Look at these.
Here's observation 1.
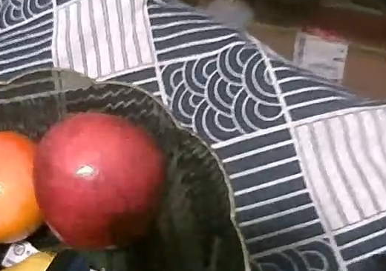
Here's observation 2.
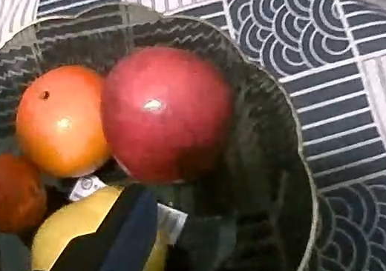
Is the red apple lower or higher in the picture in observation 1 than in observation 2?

lower

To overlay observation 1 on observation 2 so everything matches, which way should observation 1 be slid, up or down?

up

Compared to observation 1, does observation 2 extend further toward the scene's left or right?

left

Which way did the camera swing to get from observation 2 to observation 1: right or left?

right

